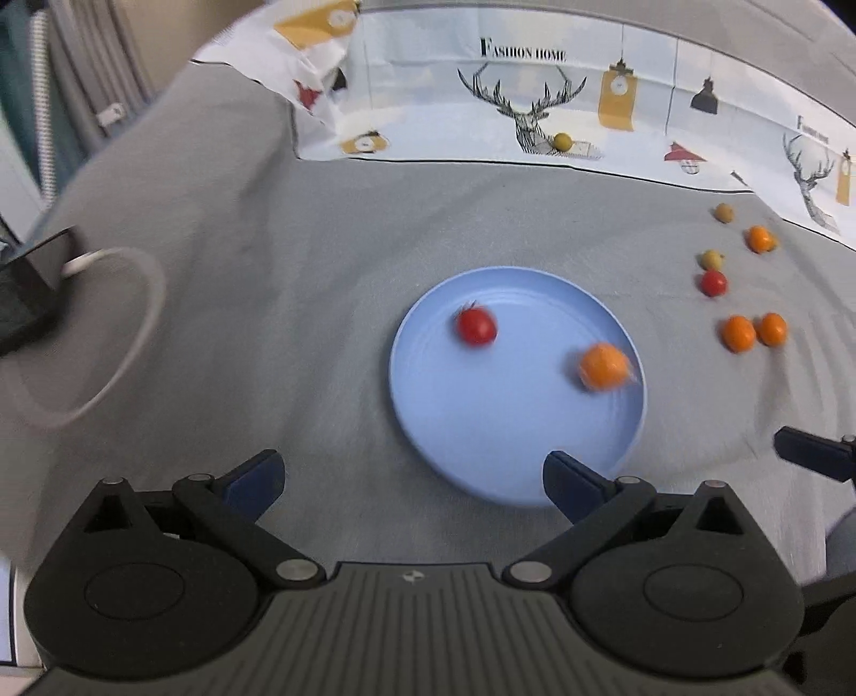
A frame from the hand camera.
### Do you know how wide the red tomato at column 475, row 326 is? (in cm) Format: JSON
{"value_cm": 3}

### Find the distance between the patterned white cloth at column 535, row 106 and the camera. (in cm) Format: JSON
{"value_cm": 49}

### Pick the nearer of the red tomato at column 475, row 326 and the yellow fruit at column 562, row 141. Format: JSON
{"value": "red tomato"}

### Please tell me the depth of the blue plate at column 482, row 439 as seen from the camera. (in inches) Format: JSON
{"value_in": 11}

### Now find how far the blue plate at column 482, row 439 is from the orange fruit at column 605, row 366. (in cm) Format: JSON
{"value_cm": 11}

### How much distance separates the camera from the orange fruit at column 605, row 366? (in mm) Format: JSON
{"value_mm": 273}

